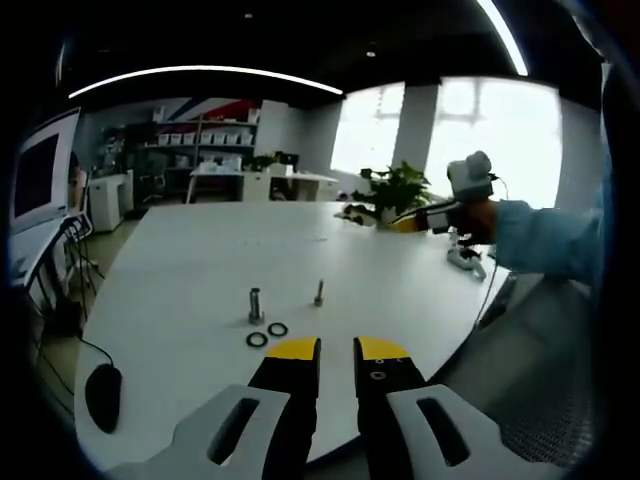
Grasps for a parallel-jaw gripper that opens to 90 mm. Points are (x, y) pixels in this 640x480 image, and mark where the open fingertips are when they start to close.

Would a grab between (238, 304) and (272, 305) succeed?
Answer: Yes

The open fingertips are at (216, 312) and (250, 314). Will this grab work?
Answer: No

